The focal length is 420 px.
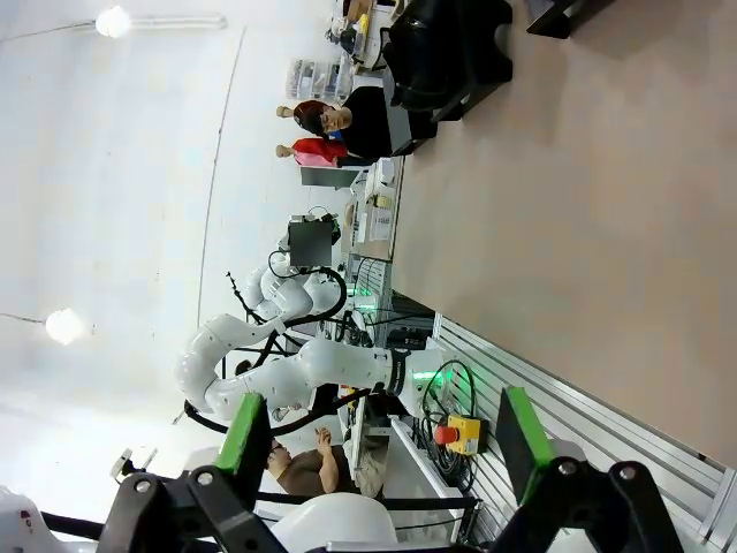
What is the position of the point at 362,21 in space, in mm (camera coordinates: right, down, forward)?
(-89, -3119, 4242)

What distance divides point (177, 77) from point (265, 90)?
1.24 metres

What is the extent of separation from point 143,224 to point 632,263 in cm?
543.4

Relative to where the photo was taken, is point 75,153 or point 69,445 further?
point 75,153

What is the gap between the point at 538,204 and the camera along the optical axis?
48.2cm

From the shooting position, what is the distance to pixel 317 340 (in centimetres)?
104.3

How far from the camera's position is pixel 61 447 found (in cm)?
359.8

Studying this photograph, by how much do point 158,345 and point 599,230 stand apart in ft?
17.82

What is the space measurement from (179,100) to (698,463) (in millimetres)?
5894

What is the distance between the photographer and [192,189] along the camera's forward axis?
491.6 cm

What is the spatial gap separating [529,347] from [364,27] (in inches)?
190.85

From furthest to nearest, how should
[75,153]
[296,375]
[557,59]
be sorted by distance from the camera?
[75,153]
[296,375]
[557,59]

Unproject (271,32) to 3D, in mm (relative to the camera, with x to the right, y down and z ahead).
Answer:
(-1394, -3573, 5035)

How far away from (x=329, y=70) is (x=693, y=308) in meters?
6.08

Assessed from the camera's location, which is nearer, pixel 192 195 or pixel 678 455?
pixel 678 455

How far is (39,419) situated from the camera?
3.86 metres

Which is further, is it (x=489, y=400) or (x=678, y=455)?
(x=489, y=400)

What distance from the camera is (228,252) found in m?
5.16

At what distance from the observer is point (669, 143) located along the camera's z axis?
10.40 inches

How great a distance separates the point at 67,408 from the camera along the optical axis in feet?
13.87

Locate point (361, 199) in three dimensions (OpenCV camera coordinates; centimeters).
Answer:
(-6.7, -65.7, 315.8)

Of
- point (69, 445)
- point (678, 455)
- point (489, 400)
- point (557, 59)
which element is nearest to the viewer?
point (678, 455)

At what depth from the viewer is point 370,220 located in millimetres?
2513
